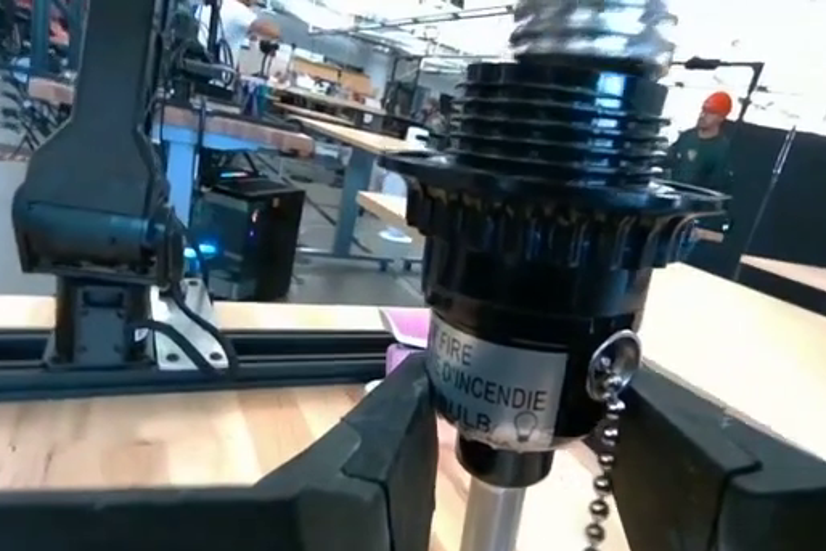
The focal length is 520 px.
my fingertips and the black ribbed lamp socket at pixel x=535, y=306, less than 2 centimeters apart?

no

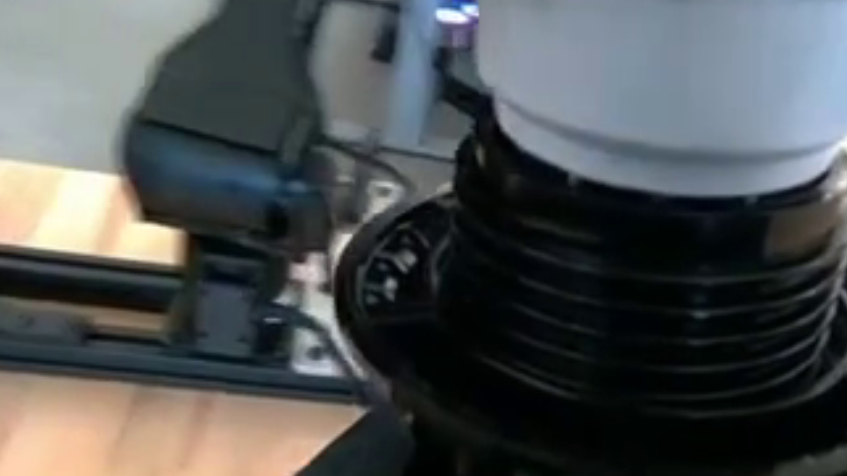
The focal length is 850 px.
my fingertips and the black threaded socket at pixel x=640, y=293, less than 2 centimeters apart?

no

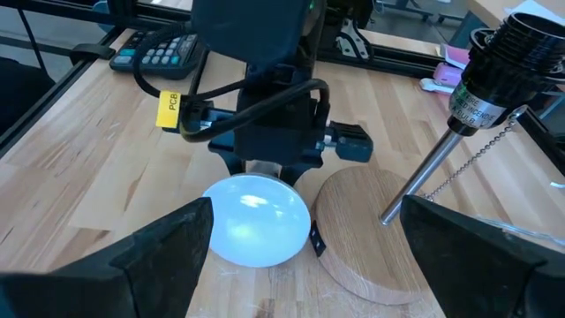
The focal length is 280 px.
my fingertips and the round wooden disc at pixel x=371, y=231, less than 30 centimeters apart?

yes

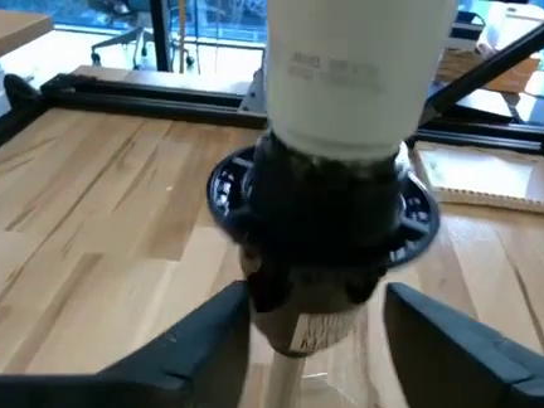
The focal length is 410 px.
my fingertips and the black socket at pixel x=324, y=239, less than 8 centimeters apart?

yes

